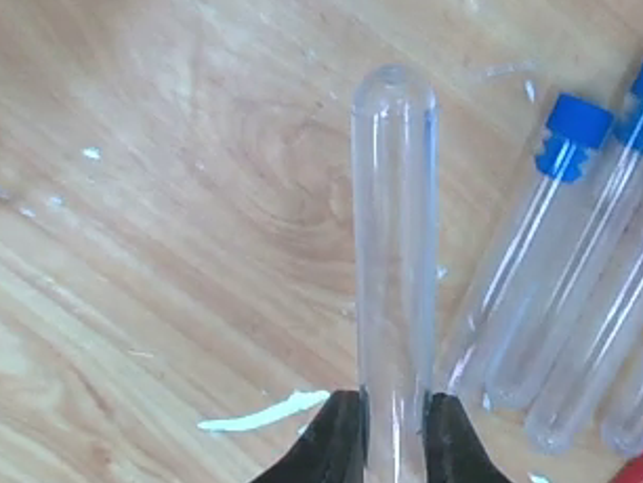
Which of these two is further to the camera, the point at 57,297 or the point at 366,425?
the point at 57,297

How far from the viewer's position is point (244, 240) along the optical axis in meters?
0.195

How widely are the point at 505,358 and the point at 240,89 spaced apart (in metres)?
0.086

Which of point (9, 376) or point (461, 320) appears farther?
point (9, 376)

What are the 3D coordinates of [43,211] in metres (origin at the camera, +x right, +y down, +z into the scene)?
(-0.064, -0.007, 0.201)

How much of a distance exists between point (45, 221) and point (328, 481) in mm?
125

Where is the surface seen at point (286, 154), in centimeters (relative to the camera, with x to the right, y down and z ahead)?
(-0.7, -1.9, 18.9)

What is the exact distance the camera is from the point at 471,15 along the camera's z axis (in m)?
0.176

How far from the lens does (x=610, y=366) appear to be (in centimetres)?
18.7

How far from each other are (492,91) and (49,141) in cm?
10.1

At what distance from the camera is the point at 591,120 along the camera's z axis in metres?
0.168

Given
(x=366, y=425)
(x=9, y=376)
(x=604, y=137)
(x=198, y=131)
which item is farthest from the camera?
(x=9, y=376)

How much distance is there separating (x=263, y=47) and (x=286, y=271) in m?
0.051

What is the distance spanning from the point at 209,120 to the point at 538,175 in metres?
0.075

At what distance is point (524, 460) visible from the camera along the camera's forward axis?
197 millimetres

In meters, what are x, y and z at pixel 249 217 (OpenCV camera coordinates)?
(-0.016, -0.005, 0.194)

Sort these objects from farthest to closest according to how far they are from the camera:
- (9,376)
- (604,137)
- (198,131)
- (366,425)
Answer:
(9,376) > (198,131) > (604,137) > (366,425)

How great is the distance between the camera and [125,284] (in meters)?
0.202

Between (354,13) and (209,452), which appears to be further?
(209,452)

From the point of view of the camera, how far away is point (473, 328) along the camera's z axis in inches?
7.51

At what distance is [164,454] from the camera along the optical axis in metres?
0.211

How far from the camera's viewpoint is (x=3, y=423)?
0.707 feet
